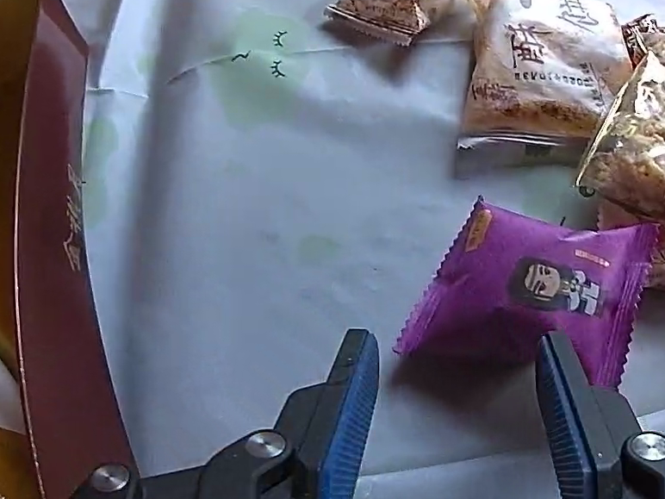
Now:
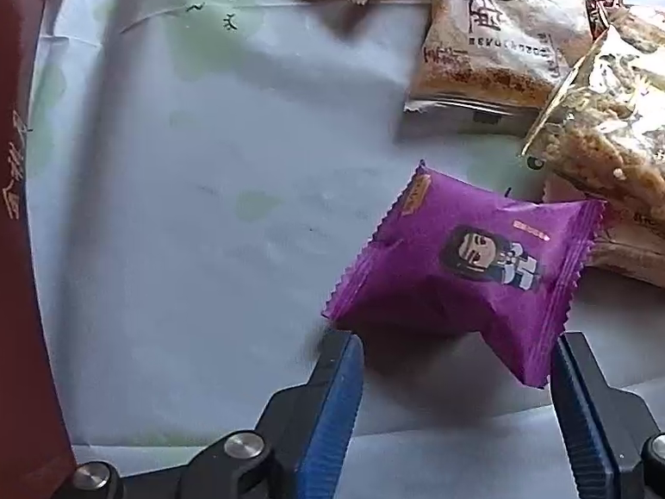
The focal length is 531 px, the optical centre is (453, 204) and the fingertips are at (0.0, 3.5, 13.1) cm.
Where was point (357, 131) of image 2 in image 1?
[412, 171]
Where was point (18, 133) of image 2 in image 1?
[74, 186]
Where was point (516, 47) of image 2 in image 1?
[560, 79]
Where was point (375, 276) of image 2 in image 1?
[443, 311]
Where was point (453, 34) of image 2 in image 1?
[499, 70]
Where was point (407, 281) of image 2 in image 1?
[475, 315]
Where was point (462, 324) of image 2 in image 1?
[531, 353]
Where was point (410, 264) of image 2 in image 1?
[478, 298]
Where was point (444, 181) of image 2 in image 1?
[503, 215]
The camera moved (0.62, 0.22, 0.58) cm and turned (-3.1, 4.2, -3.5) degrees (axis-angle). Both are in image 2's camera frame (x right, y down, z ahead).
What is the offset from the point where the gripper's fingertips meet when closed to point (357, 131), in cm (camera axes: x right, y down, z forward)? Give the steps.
Same point in image 1: (412, 171)
Lens distortion: too large to triangulate
Estimated depth ≈ 18.2 cm
Right of the camera = (x - centre x) * depth / focal length = (357 - 453) * 18.2 / 531 = -3.3 cm
Down from the camera = (y - centre y) * depth / focal length = (131 - 204) * 18.2 / 531 = -2.5 cm
Offset = (right, down, depth) - fingertips = (-3.3, -2.5, 18.2) - (0.0, 3.5, 13.1) = (-3.3, -6.0, 5.1) cm
Would the fingertips close on that exact spot? no
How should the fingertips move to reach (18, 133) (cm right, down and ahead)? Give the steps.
Same point in image 1: (74, 186)
Lens distortion: too large to triangulate
Estimated depth ≈ 13.9 cm
Right of the camera ≈ -15.4 cm
Down from the camera ≈ -2.5 cm
Offset = (right, down, depth) - fingertips = (-15.4, -2.5, 13.9) - (0.0, 3.5, 13.1) = (-15.4, -6.0, 0.8) cm
Would the fingertips close on that exact spot? no
